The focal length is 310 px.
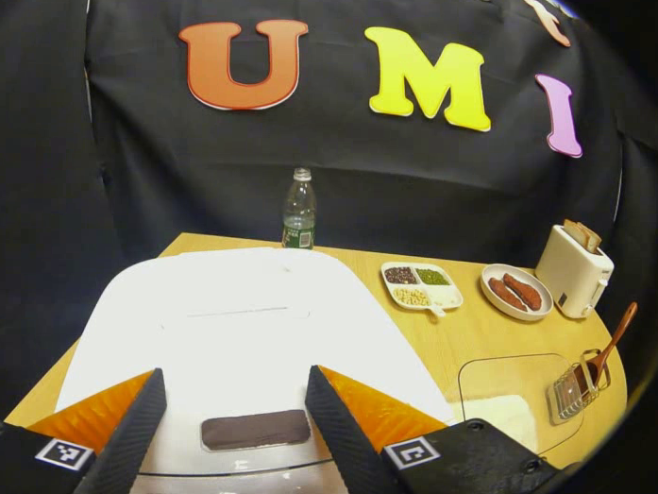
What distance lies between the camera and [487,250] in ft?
2.86

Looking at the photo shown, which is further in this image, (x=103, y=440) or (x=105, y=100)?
(x=105, y=100)

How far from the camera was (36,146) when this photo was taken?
1.347 ft

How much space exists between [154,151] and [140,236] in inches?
11.45

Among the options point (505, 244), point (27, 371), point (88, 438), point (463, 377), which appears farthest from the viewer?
point (505, 244)

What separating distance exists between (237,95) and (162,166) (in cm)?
28.1

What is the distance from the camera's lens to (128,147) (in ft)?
2.05

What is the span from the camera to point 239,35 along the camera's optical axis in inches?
21.39

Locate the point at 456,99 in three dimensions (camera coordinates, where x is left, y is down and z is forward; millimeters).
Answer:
(-369, -429, 660)

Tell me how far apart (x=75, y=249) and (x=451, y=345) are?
903 millimetres

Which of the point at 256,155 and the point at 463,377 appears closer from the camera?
the point at 463,377

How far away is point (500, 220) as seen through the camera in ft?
2.71

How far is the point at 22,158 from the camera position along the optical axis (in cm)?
38.1

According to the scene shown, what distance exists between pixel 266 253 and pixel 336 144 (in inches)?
19.05

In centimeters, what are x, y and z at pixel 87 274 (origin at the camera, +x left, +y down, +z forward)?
(67.2, 8.7, 64.5)

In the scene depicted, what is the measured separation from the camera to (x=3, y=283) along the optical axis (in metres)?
0.38

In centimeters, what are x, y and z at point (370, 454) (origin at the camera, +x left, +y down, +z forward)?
(-2.0, 7.8, 7.9)

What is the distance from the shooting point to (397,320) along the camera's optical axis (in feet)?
1.57

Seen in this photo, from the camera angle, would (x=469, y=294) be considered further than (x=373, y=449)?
Yes

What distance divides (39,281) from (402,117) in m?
1.04

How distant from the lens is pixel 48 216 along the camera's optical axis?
0.49m

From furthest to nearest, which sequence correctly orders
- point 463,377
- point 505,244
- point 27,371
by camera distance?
point 505,244
point 27,371
point 463,377

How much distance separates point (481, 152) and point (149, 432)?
90.4 cm
